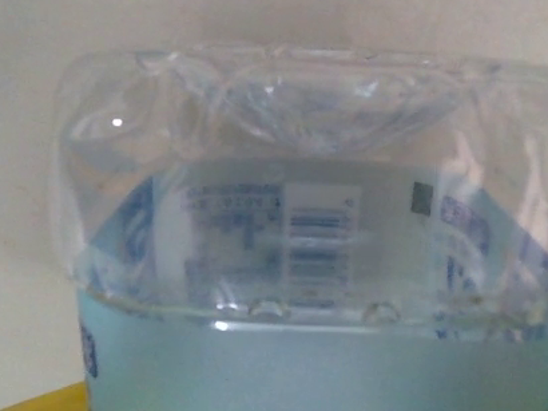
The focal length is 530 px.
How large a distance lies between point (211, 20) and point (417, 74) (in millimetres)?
42

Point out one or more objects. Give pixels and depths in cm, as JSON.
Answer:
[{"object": "pale blue label", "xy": [324, 279], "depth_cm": 5.6}]

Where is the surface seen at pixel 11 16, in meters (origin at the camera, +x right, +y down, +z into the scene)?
(-0.051, -0.037, 0.103)

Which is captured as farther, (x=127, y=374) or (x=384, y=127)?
(x=384, y=127)

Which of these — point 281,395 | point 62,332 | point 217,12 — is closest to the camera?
point 281,395

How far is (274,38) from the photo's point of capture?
0.104 meters

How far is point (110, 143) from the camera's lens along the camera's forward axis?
4.26 inches

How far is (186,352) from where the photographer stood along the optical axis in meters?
0.052

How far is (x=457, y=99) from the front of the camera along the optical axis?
0.349ft

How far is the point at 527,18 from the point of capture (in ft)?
0.336

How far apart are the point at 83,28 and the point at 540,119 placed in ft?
0.312

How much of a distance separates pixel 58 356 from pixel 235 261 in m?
0.086

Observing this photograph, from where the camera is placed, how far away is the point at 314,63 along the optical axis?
10.4 cm

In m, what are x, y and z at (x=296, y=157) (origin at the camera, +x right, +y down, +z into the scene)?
(0.005, -0.010, 0.107)

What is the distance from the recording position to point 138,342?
5.3cm

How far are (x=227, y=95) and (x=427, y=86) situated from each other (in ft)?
0.133

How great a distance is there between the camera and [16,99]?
10.7 centimetres
